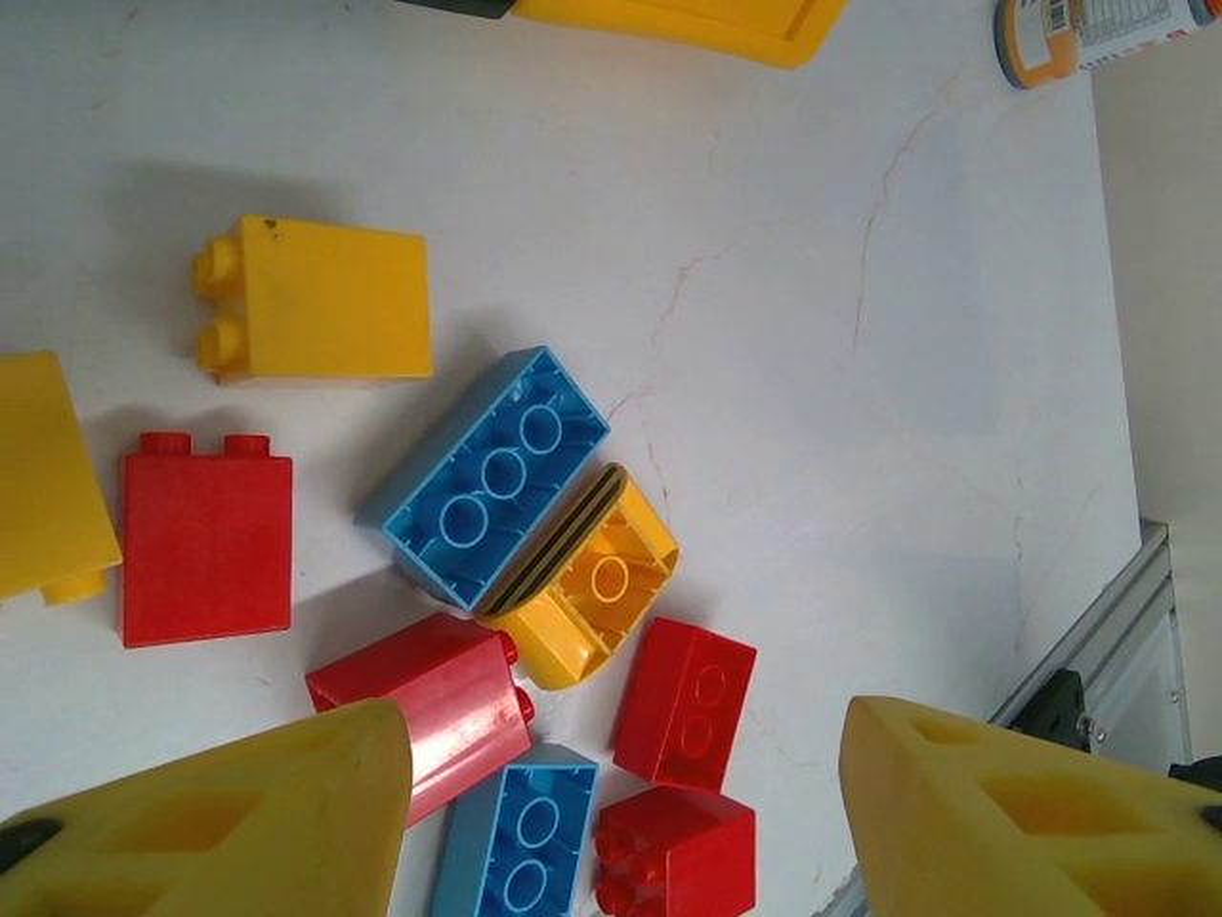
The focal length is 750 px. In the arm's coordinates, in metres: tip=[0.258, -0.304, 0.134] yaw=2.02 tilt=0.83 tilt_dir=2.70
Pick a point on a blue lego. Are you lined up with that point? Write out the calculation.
Blue lego: at (464, 501)
Spot straight below the gripper: (316, 619)
Gap right in the picture ≈ 0.029 m
Gap up in the picture ≈ 0.028 m
Picture right, in the arm's axes = (cos(yaw), sin(yaw)) = (cos(2.02), sin(2.02)) = (-0.434, 0.901)
Picture up, in the arm's axes = (-sin(yaw), cos(yaw)) = (-0.901, -0.434)
Move = gap right · picture right + gap up · picture up = 0.029 · (-0.434, 0.901) + 0.028 · (-0.901, -0.434) = (-0.038, 0.014) m
Goal = tip + move = (0.258, -0.304) + (-0.038, 0.014) = (0.220, -0.290) m
Length of the move = √((-0.038)² + 0.014²) = 0.040 m
Lined up (within 0.02 m)? 0.040 ≥ 0.02, so no
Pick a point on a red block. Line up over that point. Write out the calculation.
Red block: at (205, 516)
Spot straight below the gripper: (316, 619)
Gap right in the picture ≈ -0.029 m
Gap up in the picture ≈ 0.026 m
Picture right, in the arm's axes = (cos(yaw), sin(yaw)) = (cos(2.02), sin(2.02)) = (-0.434, 0.901)
Picture up, in the arm's axes = (-sin(yaw), cos(yaw)) = (-0.901, -0.434)
Move = gap right · picture right + gap up · picture up = -0.029 · (-0.434, 0.901) + 0.026 · (-0.901, -0.434) = (-0.011, -0.037) m
Goal = tip + move = (0.258, -0.304) + (-0.011, -0.037) = (0.247, -0.341) m
Length of the move = √((-0.011)² + (-0.037)²) = 0.039 m
Lined up to begin with (within 0.02 m)? 0.039 ≥ 0.02, so no
